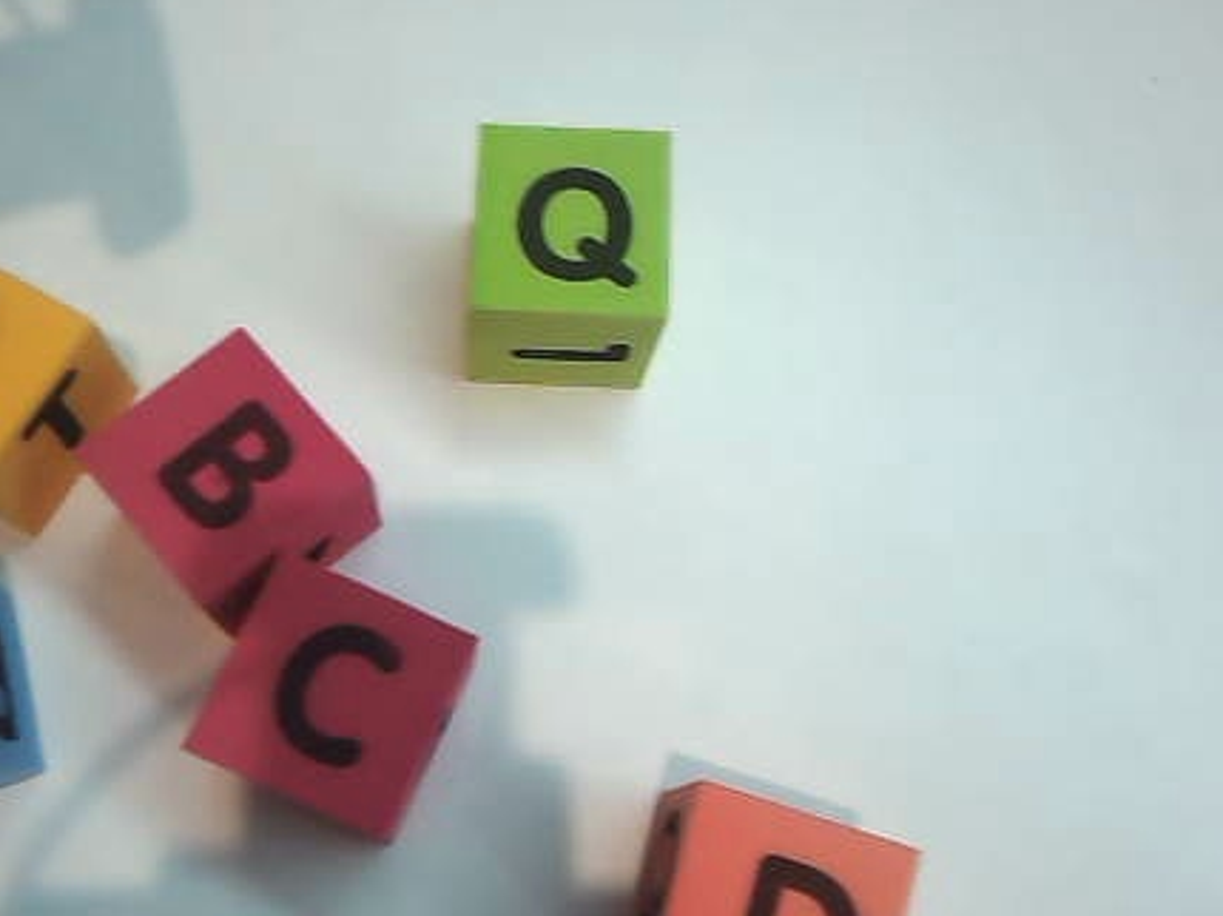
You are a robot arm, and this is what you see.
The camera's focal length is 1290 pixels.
the red block at pixel (x=328, y=706) depth (from camera) (mm): 291
the lime-green cube depth estimate (mm): 323
the lime-green cube span across (mm): 48
the red block at pixel (x=328, y=706)_width (mm): 50
